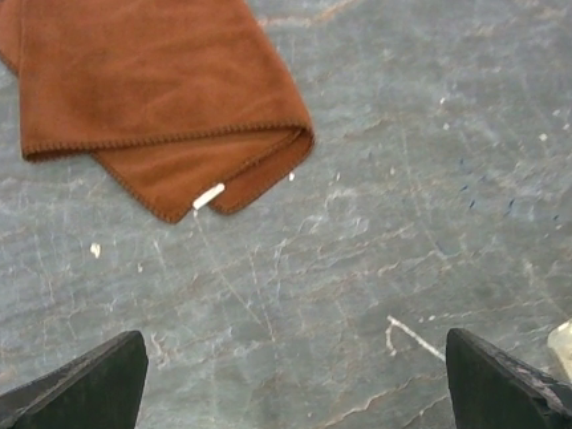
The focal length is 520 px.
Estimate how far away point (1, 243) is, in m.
0.35
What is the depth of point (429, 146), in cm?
38.0
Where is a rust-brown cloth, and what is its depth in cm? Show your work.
Position in the image: (150, 71)
Edges: (20, 123), (264, 37)
Apparent size = √((264 − 20)² + (123 − 37)²) = 259 px
Actual size ≈ 19.2 cm
Distance from the camera = focal length × actual size / apparent size = 520 × 19.2 / 259 = 38.5 cm
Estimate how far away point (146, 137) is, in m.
0.37
